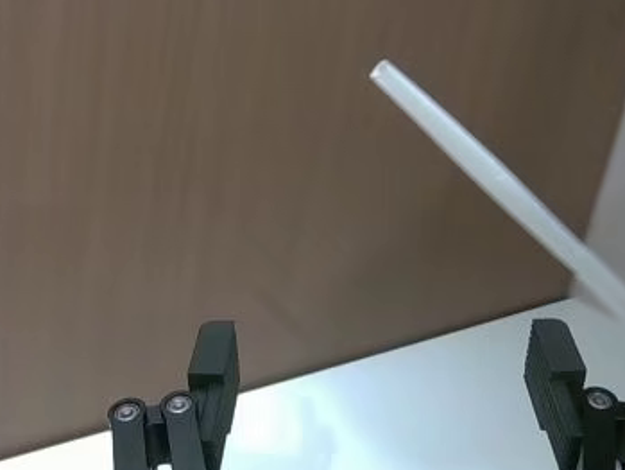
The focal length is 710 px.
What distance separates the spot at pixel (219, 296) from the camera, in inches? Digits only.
20.7
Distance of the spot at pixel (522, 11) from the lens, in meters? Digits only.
0.607
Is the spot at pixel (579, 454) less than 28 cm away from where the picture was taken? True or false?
True.
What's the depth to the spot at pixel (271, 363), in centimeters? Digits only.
58.9
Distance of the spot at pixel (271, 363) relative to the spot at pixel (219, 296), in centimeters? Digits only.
9.4
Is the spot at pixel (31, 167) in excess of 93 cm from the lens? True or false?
False.
